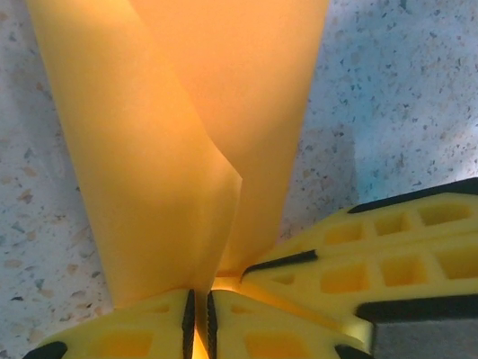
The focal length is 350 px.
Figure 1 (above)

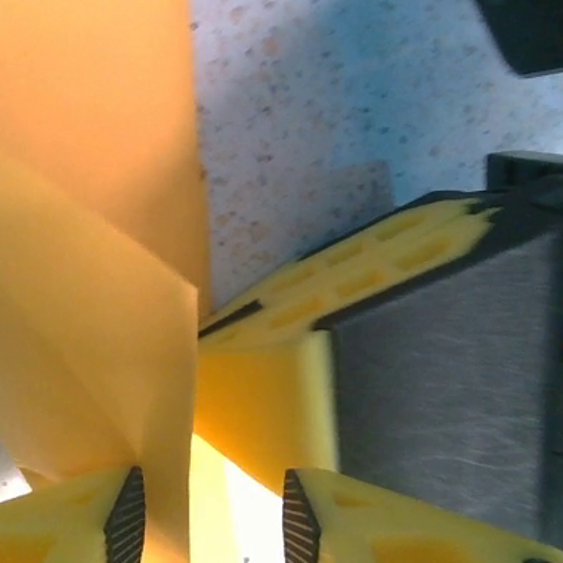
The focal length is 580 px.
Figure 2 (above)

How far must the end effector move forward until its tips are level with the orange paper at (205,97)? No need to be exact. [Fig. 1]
22 mm
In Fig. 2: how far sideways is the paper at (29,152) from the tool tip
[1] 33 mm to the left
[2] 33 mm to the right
[1] 33 mm to the left
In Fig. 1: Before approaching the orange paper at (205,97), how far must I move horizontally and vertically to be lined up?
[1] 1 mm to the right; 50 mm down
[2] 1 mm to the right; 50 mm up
[2] 1 mm to the right; 50 mm up
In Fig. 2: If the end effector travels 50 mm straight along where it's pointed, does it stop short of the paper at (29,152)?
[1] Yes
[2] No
[2] No
